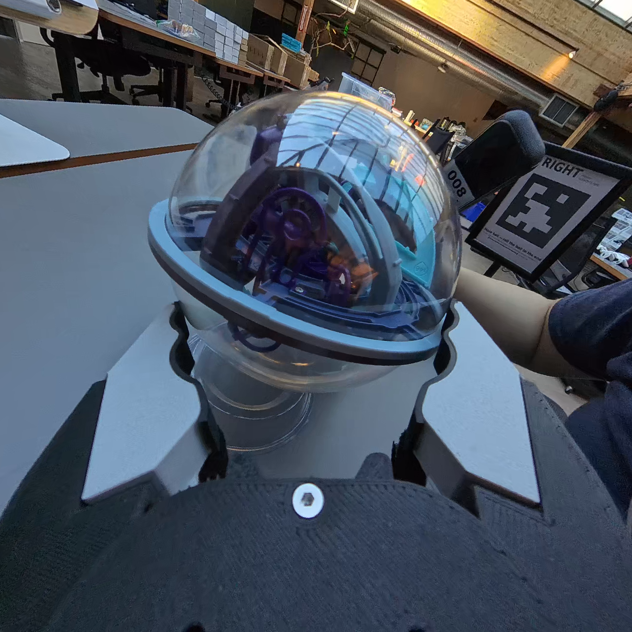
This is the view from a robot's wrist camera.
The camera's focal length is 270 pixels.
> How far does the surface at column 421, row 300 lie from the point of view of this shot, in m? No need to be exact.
Approx. 0.11m
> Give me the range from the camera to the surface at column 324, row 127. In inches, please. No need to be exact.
Approx. 4in
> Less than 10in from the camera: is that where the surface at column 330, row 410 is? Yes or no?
Yes
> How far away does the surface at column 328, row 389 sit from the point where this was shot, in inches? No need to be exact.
Approx. 5in
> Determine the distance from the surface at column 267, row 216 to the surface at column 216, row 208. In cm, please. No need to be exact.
Approx. 2cm
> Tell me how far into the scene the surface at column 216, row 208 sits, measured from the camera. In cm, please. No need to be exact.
Approx. 10cm
